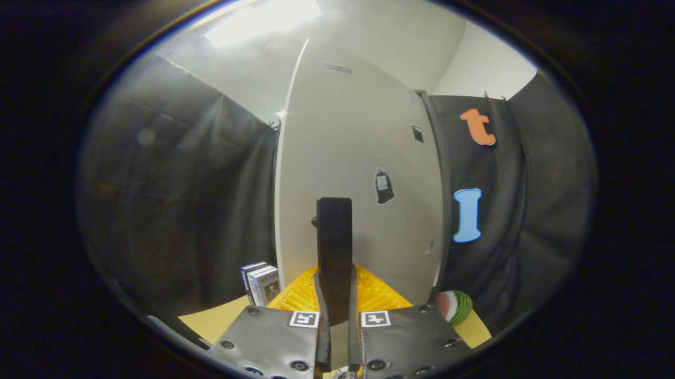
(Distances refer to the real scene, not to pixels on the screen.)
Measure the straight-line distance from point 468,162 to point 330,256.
36 inches.
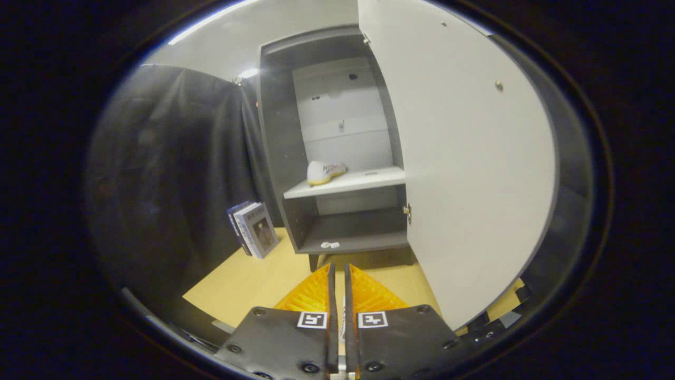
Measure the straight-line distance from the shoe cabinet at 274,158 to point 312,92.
16 inches.
